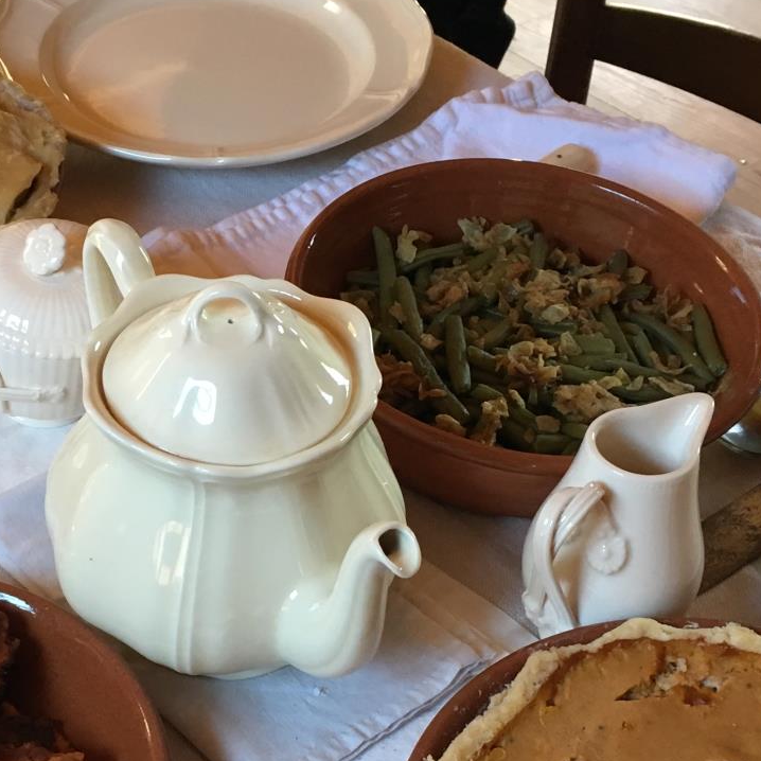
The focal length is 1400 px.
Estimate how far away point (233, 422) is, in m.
0.683
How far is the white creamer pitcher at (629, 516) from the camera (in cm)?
71.0
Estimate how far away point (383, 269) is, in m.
0.941
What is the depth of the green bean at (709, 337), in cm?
89.5
